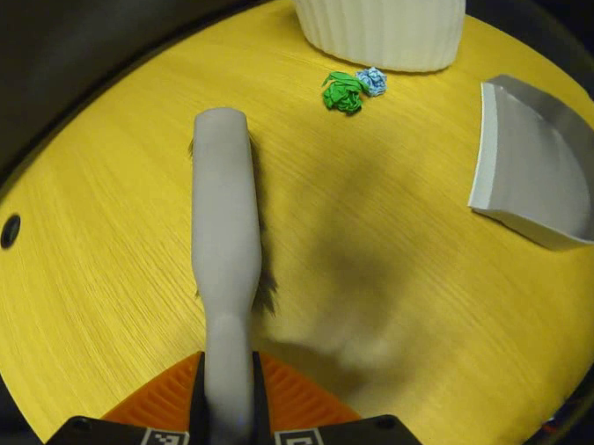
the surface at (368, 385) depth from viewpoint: 0.139 m
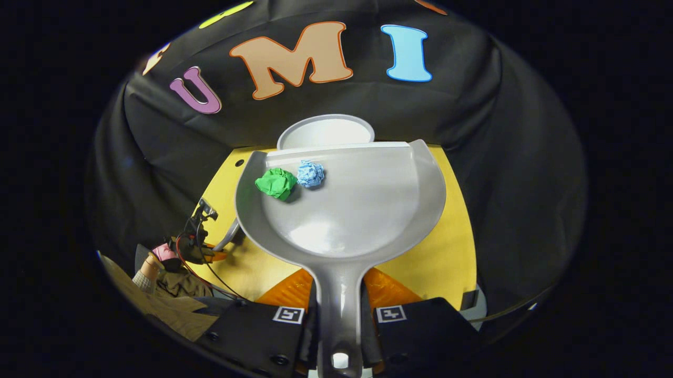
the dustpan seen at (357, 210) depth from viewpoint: 0.156 m
